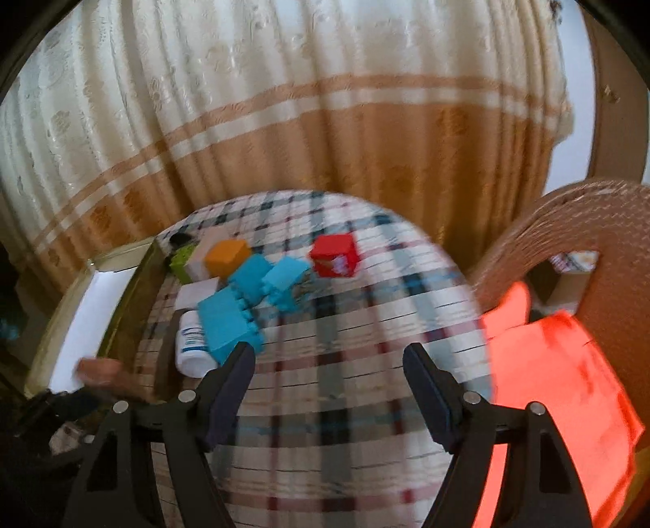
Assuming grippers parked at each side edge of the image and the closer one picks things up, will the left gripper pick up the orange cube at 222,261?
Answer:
Yes
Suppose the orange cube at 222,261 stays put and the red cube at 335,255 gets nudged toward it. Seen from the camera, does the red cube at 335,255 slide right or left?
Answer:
Left
